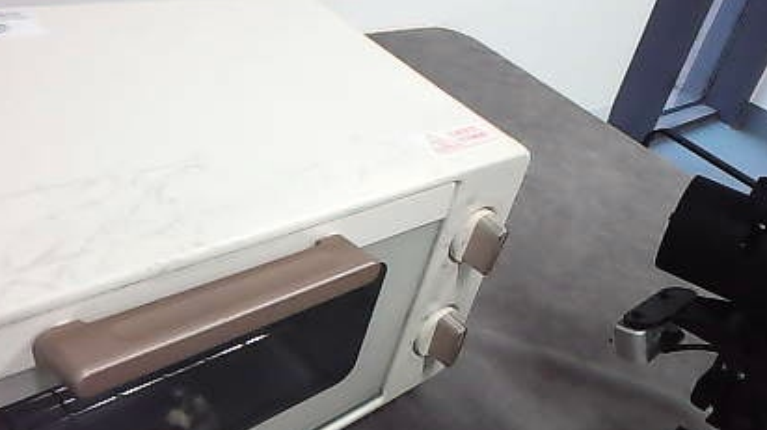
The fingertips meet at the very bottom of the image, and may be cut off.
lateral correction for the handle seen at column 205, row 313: left
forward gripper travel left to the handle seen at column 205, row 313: 6.8 inches
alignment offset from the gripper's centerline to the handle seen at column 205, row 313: 4.2 inches to the left, 2.7 inches down
